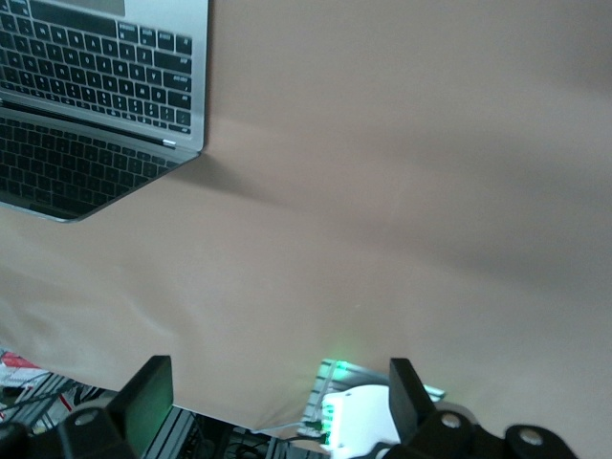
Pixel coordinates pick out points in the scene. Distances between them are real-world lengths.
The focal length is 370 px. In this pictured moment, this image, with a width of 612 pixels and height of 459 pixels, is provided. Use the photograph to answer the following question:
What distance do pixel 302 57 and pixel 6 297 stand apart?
66.8 centimetres

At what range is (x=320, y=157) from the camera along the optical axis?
0.411 meters

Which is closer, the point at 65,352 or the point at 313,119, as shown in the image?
the point at 313,119

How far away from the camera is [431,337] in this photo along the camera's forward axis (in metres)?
0.515

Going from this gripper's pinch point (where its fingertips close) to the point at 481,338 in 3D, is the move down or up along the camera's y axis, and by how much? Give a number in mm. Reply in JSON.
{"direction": "down", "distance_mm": 87}

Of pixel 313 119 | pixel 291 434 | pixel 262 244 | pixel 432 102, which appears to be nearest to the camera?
pixel 432 102

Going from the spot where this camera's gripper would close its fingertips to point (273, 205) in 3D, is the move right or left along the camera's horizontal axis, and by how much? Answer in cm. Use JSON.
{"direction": "left", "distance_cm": 3.2}

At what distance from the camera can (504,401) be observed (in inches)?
21.82

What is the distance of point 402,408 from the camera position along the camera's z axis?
0.127 meters

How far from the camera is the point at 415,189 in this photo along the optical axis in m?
0.410

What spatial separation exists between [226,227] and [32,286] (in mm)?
399

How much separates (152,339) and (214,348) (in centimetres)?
11.4

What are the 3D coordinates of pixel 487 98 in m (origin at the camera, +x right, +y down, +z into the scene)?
(0.171, -0.127, 0.350)

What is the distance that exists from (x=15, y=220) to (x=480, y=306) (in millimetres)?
674

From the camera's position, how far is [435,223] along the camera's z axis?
1.400ft

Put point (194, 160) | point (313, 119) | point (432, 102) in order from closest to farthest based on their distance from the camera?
point (432, 102), point (313, 119), point (194, 160)

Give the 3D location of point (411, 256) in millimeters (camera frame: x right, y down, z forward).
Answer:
(127, 32, 456)

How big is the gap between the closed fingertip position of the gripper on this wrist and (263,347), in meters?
0.450

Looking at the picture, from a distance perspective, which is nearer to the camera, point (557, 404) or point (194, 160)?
point (194, 160)

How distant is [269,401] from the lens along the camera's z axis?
662mm

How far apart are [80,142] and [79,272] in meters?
0.250

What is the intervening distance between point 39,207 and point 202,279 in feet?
0.885

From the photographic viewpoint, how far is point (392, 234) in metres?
0.445

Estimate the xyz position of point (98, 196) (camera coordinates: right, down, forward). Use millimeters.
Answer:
(-174, -29, 306)

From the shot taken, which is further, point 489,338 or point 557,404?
point 557,404

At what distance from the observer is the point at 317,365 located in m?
0.590

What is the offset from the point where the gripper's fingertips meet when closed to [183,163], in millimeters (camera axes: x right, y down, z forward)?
(-120, -130, 221)
